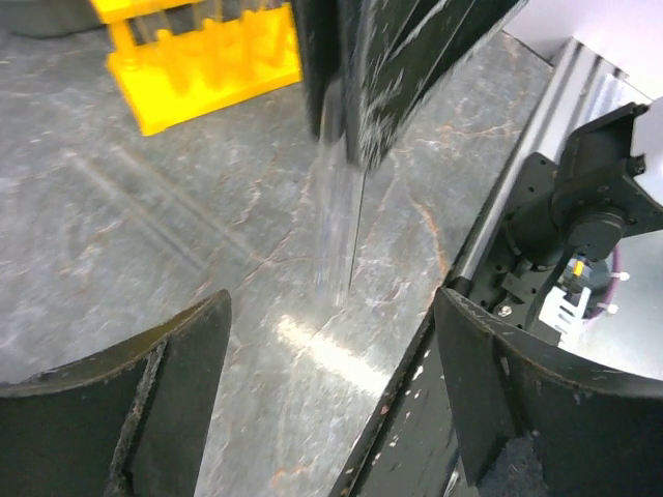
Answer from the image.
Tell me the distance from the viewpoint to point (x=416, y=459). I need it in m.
0.314 meters
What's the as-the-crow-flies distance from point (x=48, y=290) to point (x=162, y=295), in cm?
7.7 centimeters
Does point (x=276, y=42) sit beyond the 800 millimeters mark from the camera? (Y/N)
N
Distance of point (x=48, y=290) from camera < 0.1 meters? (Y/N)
N
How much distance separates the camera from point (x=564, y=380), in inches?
2.7 inches
